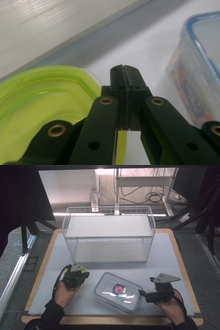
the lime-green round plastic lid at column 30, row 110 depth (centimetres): 15.8
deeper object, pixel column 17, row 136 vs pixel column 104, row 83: pixel column 104, row 83
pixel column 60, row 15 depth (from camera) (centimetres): 21.3
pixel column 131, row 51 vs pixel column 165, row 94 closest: pixel column 165, row 94
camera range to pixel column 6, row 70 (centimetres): 17.1
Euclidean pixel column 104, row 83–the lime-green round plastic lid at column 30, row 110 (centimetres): 8.3
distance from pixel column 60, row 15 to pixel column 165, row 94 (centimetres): 17.8
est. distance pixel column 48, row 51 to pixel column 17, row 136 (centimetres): 9.9
